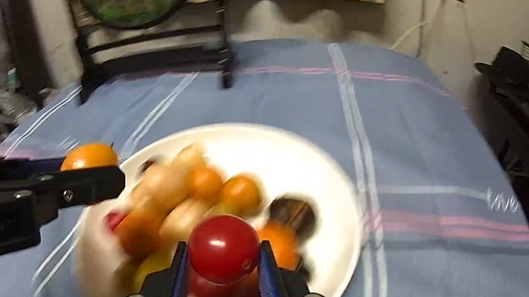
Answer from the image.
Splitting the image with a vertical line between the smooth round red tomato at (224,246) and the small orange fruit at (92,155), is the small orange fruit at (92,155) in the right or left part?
Left
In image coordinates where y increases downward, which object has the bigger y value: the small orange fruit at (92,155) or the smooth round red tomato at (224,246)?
The smooth round red tomato
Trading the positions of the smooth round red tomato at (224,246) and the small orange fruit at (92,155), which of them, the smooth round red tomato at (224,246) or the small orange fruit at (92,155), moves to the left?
The smooth round red tomato
